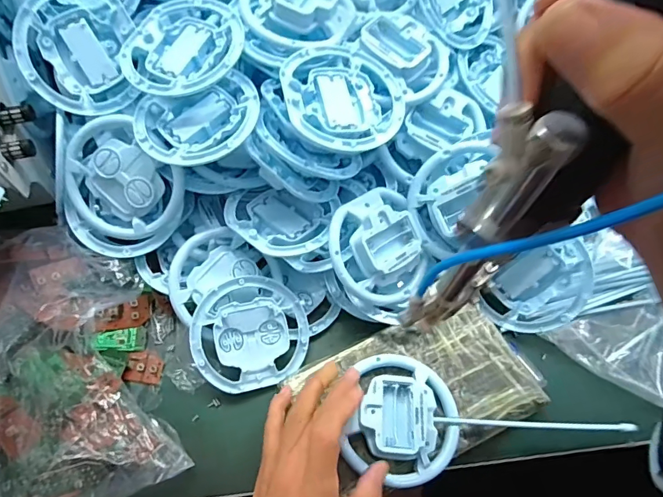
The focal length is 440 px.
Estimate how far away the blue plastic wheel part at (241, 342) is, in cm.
40.1
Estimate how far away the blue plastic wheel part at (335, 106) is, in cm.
36.8
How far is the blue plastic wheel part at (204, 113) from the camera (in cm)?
37.3
